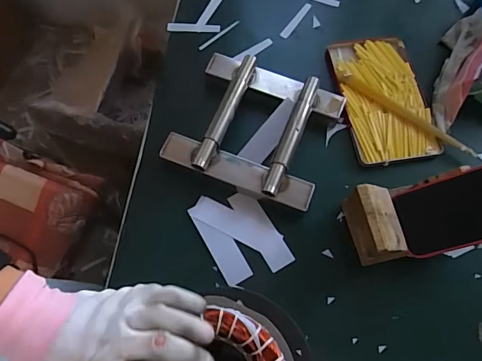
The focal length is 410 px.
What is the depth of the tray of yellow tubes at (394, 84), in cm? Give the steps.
Endpoints: (367, 39), (403, 160)
Physical span ≈ 18.1 cm
Span in the image = √((403 − 367)² + (160 − 39)²) = 126 px
Depth = focal length × physical span ÷ span in the image = 410 × 18.1 ÷ 126 = 58.9 cm
